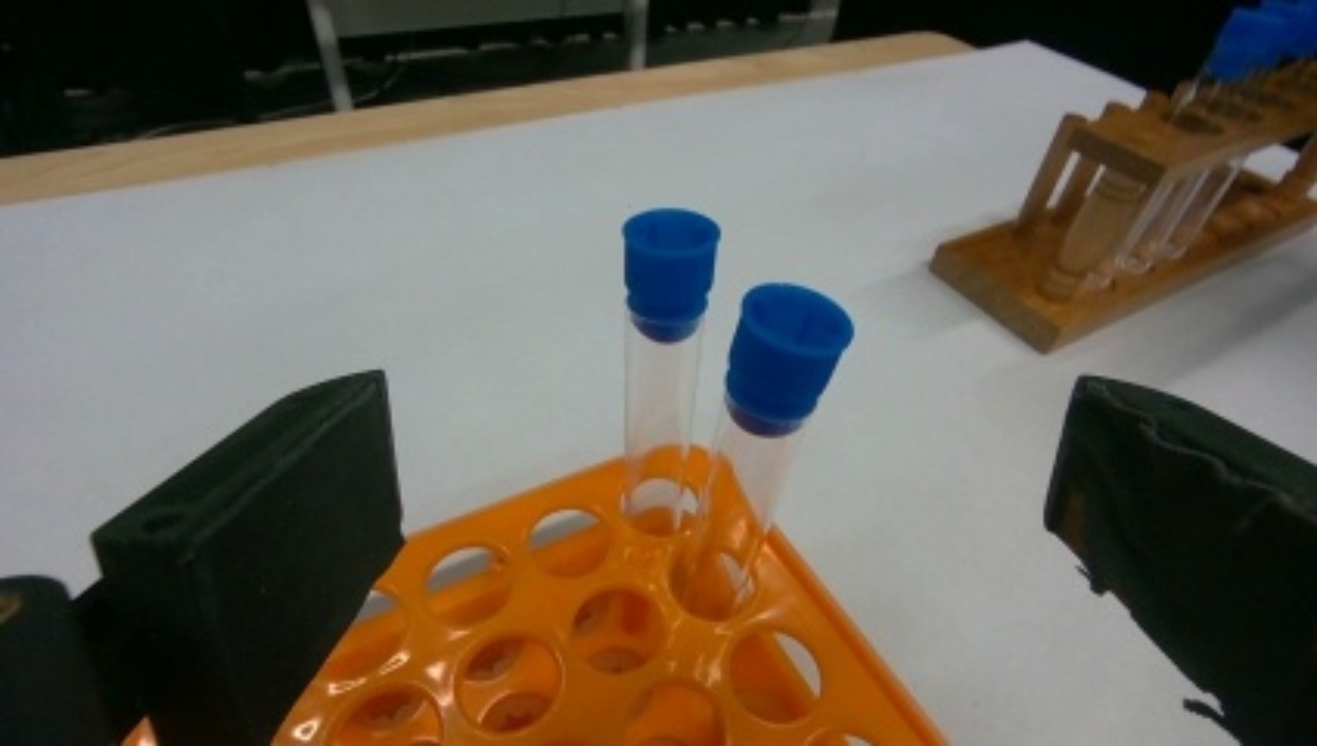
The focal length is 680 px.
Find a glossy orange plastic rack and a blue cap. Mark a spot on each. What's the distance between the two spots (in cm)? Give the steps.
Glossy orange plastic rack: at (523, 641), depth ≈ 13.3 cm
Blue cap: at (669, 237), depth ≈ 11.6 cm
Offset in the image plane ≈ 8.1 cm
Depth offset = 13.3 - 11.6 = 1.7 cm
Total distance = sqrt(offset in the image plane^2 + depth offset^2) = sqrt(8.1^2 + 1.7^2) = 8.3 cm
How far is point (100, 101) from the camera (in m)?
1.66
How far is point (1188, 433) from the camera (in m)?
0.07
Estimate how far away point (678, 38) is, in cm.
230.9
